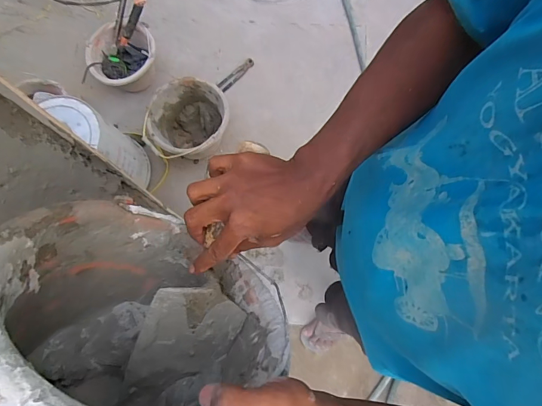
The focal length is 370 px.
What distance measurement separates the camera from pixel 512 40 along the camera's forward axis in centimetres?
20.6

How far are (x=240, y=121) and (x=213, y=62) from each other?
0.914 feet

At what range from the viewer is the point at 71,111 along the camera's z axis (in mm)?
1062

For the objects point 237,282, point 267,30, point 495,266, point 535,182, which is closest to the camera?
point 535,182

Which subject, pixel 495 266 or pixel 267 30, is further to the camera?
pixel 267 30

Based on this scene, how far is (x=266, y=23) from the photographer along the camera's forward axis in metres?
1.46

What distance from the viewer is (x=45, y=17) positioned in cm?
148.8

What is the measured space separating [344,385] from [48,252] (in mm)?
1148

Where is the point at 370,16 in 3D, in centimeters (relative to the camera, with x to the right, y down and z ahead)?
(37.5, -70.4, 138.7)

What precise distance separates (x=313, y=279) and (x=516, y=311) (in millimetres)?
1105

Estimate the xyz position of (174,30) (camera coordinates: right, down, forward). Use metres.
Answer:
(-0.384, -0.685, 1.462)

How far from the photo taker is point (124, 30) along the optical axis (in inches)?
51.96

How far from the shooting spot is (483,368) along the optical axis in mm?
235

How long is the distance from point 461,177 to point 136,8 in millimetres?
1367

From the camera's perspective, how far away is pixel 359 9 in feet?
4.62

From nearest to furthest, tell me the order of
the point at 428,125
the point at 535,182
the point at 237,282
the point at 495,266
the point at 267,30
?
1. the point at 535,182
2. the point at 495,266
3. the point at 428,125
4. the point at 237,282
5. the point at 267,30

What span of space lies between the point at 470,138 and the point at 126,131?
1.32 meters

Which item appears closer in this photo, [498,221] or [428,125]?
[498,221]

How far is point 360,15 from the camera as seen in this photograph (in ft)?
4.59

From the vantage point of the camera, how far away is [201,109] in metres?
1.33

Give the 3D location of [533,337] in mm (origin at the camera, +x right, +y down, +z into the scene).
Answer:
(135, 69, 188)

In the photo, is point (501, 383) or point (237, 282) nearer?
point (501, 383)

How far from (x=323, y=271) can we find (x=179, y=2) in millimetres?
1208
